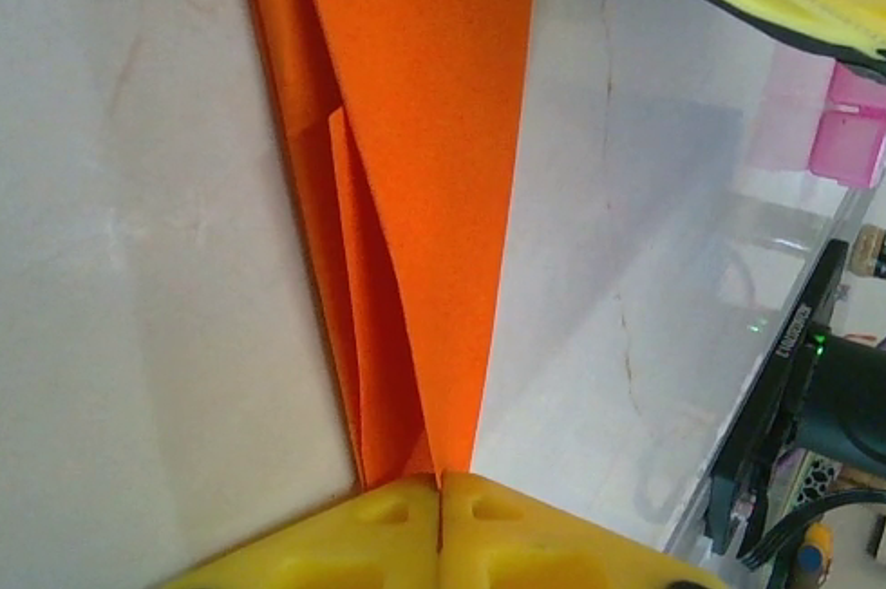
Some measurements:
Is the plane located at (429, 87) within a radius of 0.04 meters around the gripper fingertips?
no
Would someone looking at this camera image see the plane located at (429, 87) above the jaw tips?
yes
